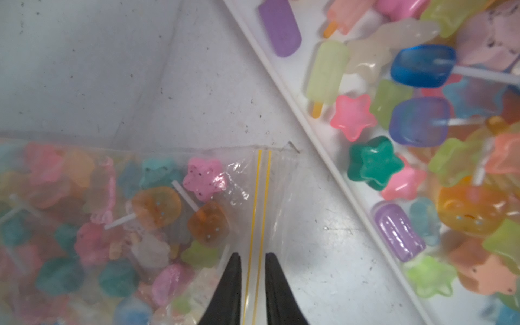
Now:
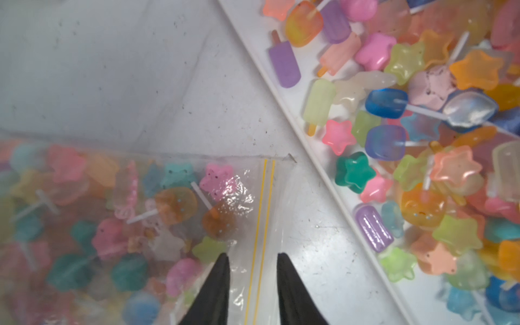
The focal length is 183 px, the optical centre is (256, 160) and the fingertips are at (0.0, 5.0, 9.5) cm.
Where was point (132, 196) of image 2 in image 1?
[109, 198]
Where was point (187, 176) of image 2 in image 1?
[168, 174]
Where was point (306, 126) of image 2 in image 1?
[310, 106]
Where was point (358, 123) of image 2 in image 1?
[380, 98]
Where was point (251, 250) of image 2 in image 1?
[246, 255]
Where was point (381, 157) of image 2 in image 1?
[412, 142]
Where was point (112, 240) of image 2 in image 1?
[93, 246]
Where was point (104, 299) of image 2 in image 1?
[96, 303]
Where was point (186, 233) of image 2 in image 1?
[171, 238]
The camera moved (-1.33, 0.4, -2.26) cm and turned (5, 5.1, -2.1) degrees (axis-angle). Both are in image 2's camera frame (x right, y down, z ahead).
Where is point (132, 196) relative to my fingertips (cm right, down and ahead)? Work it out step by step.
In image 1: (109, 198)
Lens distortion: small
Corrected for the turn = (109, 198) rotated by (-5, -5.1, 2.1) degrees = (74, 213)
Parallax in x = 74 − 132 = -58 px
Pixels from centre = 74 − 256 = -182 px
Depth = (focal length × move right − pixels from centre × move ahead) / parallax = (183 × (-1.33) − (-182) × (-2.26)) / (-58) = (-243.39 − 411.32) / (-58) = -654.71 / (-58) = 11.3 cm
Right of the camera = (x − centre x) × depth / focal length = (132 − 256) × 11.3 / 183 = -7.7 cm
Down from the camera = (y − centre y) × depth / focal length = (196 − 160) × 11.3 / 183 = 2.2 cm
From the fingertips = (right, down, depth) − fingertips = (-7.7, 2.2, 11.3) − (0.0, 5.0, 9.5) = (-7.7, -2.8, 1.8) cm
Is that point where the fingertips would close? no
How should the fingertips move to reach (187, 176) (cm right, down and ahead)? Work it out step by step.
In image 1: (168, 174)
Lens distortion: small
Corrected for the turn = (168, 174) rotated by (-5, -5.1, 2.1) degrees = (145, 188)
Parallax in x = 145 − 187 = -42 px
Pixels from centre = 145 − 256 = -111 px
Depth = (focal length × move right − pixels from centre × move ahead) / parallax = (183 × (-1.33) − (-111) × (-2.26)) / (-42) = (-243.39 − 250.86) / (-42) = -494.25 / (-42) = 11.8 cm
Right of the camera = (x − centre x) × depth / focal length = (187 − 256) × 11.8 / 183 = -4.4 cm
Down from the camera = (y − centre y) × depth / focal length = (176 − 160) × 11.8 / 183 = 1.0 cm
From the fingertips = (right, down, depth) − fingertips = (-4.4, 1.0, 11.8) − (0.0, 5.0, 9.5) = (-4.4, -4.0, 2.3) cm
Is that point where the fingertips would close? no
